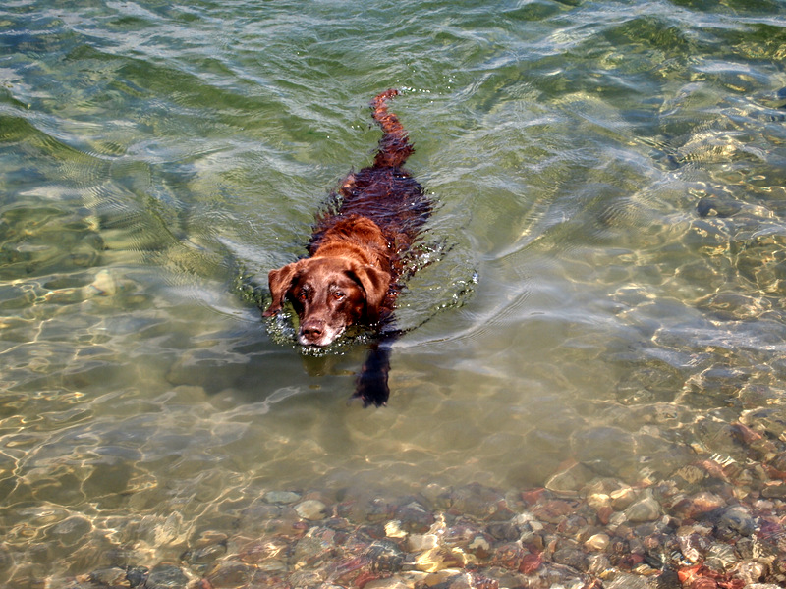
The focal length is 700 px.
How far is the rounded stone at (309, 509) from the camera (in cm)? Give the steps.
Edges: (294, 509), (325, 509)
Physical size ~ 17.8 cm
Size in pixels = 325 - 294 = 31 px
Distance = focal length * physical size / size in pixels = 700 * 17.8 / 31 = 401.9 cm
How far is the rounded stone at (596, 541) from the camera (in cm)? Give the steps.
Edges: (584, 542), (609, 542)
Physical size ~ 13.8 cm
Size in pixels = 609 - 584 = 25 px
Distance = focal length * physical size / size in pixels = 700 * 13.8 / 25 = 386.4 cm
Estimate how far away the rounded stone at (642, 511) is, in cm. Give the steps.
Edges: (624, 511), (660, 511)
Physical size ~ 20.3 cm
Size in pixels = 660 - 624 = 36 px
Distance = focal length * physical size / size in pixels = 700 * 20.3 / 36 = 394.7 cm
